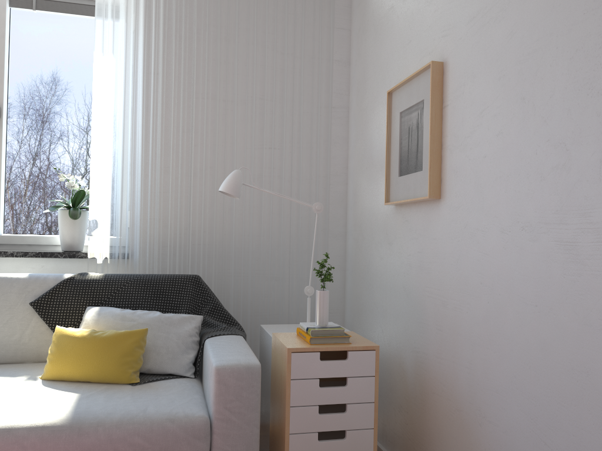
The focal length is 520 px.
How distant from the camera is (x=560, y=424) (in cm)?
134

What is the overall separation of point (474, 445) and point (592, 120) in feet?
3.56

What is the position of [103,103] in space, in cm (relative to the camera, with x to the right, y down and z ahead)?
(-101, -67, 266)

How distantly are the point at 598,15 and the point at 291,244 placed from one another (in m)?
1.93

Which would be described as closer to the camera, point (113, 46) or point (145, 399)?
point (145, 399)

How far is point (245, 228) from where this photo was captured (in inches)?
112

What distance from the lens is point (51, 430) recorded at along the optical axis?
5.37 ft

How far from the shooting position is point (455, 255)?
1.86 meters

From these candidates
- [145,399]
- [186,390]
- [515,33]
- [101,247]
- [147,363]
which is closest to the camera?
[515,33]

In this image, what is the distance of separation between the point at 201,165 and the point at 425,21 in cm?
133

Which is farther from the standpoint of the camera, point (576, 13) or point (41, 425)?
point (41, 425)

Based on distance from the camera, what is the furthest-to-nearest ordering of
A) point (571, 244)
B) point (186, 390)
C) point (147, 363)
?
point (147, 363)
point (186, 390)
point (571, 244)

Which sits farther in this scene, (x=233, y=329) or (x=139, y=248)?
(x=139, y=248)

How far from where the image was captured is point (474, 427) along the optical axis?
1.73 metres

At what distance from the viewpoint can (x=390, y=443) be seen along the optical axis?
237 cm

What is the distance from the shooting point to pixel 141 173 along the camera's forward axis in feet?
8.99

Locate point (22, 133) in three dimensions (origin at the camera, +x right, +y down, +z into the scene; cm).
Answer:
(-154, -56, 289)

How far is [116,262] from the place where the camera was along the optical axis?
269cm

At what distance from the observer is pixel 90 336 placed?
6.60 ft

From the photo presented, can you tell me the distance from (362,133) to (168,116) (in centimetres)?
104

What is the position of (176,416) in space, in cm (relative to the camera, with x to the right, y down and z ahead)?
(-42, 61, 174)

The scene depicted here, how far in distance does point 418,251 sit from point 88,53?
2.18m

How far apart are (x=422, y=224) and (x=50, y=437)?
1.53 m
